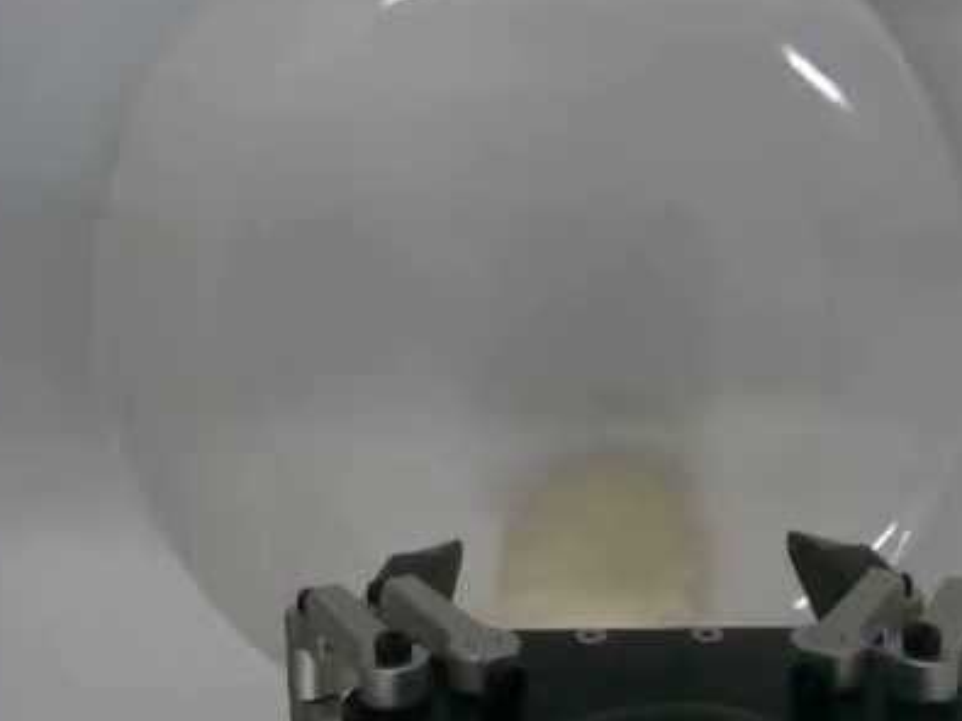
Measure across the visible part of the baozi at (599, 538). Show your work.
Actual size ≈ 7.7 cm
Edges: (505, 538), (700, 538)
Size in pixels = 700 - 505 = 195 px
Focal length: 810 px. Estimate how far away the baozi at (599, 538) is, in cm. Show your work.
Depth = focal length * actual size / size in pixels = 810 * 7.7 / 195 = 32.0 cm
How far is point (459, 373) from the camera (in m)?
0.300
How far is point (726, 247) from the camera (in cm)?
31.0
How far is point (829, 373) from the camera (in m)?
0.322
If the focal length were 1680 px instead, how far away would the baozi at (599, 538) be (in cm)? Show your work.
Depth = focal length * actual size / size in pixels = 1680 * 7.7 / 195 = 66.3 cm
